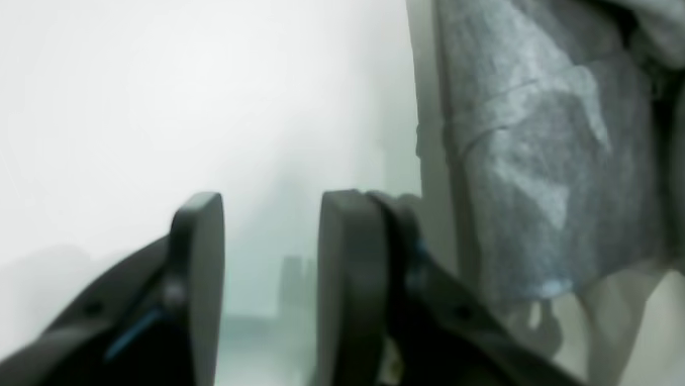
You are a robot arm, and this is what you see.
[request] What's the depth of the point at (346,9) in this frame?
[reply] I'd estimate 19 cm.
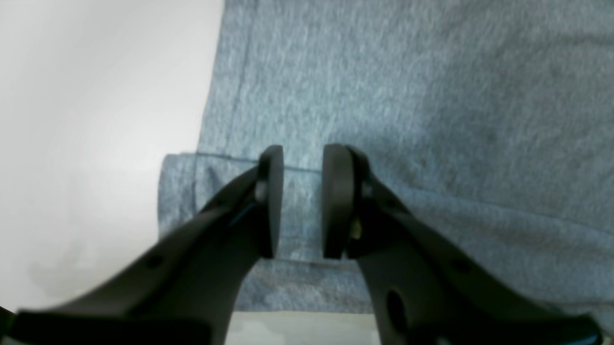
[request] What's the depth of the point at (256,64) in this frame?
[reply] I'd estimate 17 cm.
